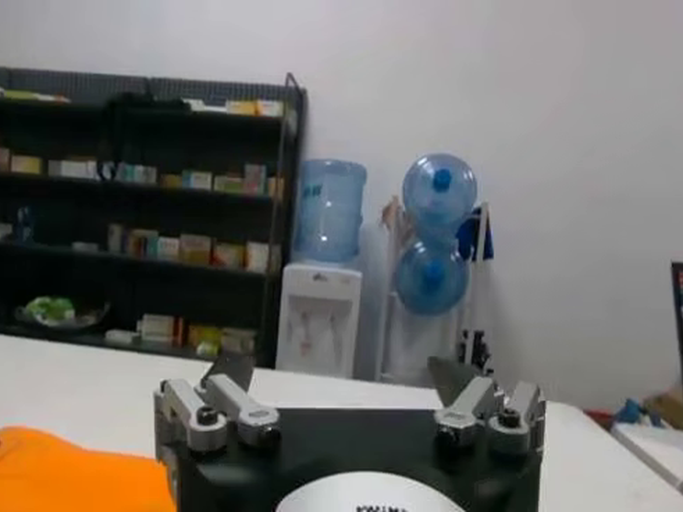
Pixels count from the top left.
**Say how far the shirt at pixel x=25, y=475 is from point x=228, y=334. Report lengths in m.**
1.64 metres

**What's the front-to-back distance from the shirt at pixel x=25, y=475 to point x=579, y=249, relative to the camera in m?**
1.62 metres

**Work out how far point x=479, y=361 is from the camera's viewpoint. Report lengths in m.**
1.91 metres

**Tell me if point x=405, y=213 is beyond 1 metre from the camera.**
yes

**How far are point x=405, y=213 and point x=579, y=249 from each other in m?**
0.80 metres

